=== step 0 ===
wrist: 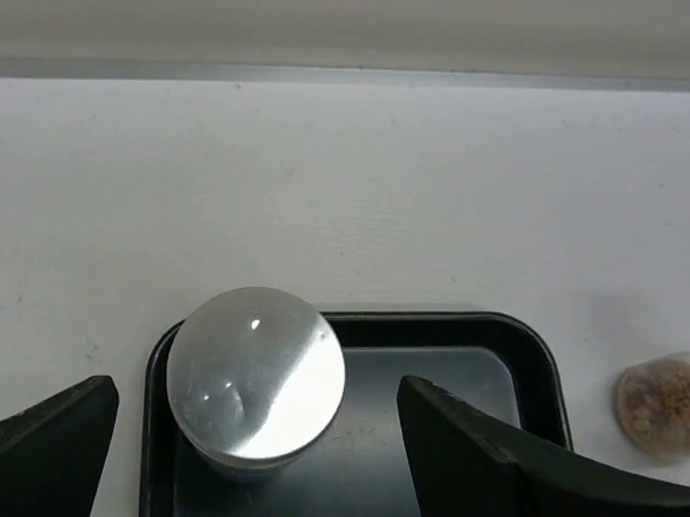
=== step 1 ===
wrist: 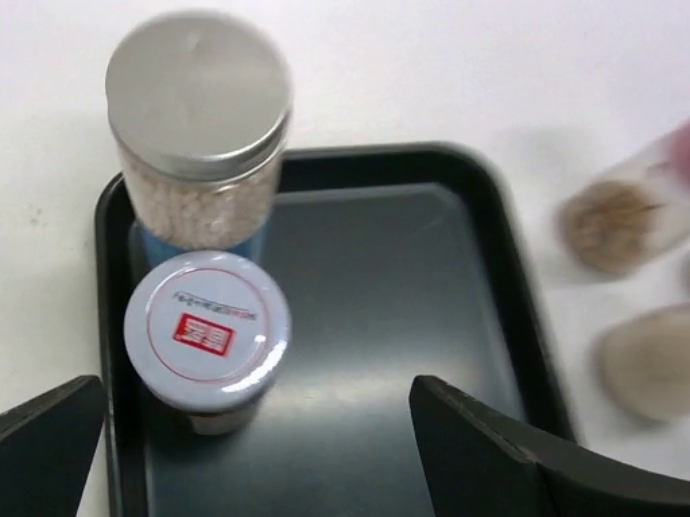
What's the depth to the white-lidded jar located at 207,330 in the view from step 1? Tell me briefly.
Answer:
19.5 cm.
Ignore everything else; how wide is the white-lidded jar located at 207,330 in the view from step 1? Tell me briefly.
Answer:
Somewhere near 6.3 cm.
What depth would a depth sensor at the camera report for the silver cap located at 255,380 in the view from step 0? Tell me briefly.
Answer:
It's about 16.6 cm away.
